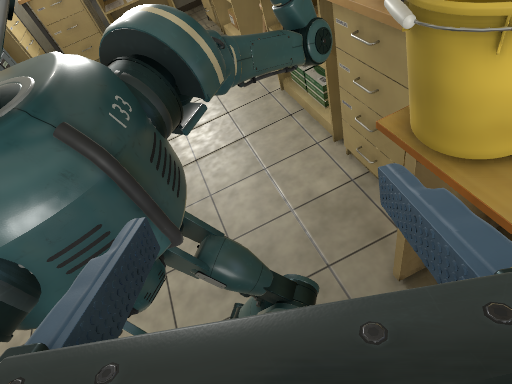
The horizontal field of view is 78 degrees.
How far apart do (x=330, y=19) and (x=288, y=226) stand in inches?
35.24

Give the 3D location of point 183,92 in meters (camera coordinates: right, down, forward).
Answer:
(-0.100, -0.137, 0.433)

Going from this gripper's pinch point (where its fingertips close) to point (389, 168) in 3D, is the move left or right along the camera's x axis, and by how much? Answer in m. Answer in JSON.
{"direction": "right", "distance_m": 0.055}

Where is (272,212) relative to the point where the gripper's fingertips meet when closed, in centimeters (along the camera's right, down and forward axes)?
(7.8, 9.1, 139.2)

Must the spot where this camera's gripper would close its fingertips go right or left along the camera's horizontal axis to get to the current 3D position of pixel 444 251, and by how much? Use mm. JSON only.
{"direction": "right", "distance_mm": 51}

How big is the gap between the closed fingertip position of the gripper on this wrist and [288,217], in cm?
135.9

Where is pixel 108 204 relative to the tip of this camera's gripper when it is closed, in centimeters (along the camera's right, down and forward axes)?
(-14.0, 0.3, 14.2)

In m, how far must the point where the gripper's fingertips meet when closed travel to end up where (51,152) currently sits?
0.21

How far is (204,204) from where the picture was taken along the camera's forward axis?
170.4 cm

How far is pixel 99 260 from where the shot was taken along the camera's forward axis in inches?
4.93

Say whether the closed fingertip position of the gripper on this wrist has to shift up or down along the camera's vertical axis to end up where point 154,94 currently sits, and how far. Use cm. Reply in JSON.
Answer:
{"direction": "up", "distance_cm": 12.8}

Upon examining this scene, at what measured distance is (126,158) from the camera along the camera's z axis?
1.003ft

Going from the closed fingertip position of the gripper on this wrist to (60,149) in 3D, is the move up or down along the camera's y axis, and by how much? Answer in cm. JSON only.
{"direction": "up", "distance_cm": 4.5}

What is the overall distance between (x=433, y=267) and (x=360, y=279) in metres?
1.21

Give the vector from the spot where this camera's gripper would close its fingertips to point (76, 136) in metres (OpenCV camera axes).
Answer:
(-0.155, -0.056, 0.115)

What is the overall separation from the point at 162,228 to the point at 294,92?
6.155 feet

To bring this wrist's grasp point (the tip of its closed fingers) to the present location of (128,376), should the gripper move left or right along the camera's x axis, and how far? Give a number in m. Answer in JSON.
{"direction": "left", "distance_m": 0.027}

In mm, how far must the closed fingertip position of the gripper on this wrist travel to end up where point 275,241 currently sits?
1299

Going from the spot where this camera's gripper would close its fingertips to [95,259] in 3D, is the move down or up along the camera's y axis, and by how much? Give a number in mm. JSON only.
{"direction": "down", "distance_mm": 18}

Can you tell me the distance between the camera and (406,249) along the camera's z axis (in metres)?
1.01
